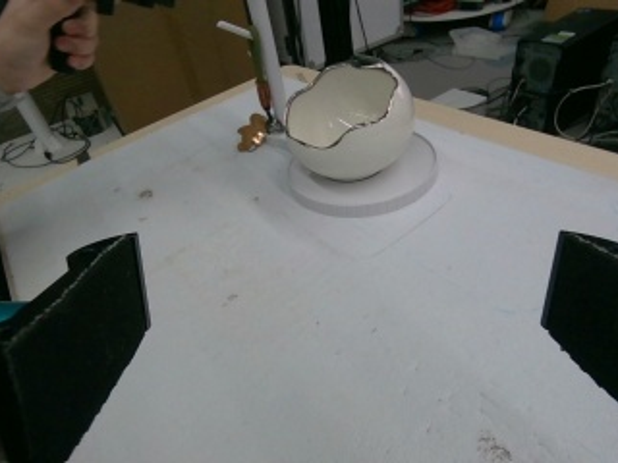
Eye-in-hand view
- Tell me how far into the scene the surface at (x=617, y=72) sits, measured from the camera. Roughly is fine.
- Around 1.42 metres.
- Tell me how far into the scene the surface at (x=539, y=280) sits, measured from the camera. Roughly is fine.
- Around 0.33 metres.
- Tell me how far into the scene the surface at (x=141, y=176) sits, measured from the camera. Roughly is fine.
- Around 0.57 metres.
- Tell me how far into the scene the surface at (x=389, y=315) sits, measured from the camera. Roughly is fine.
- Around 0.33 metres.
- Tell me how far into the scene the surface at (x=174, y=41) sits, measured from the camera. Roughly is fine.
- Around 1.72 metres.
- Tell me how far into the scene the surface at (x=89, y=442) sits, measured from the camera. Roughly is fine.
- Around 0.28 metres.
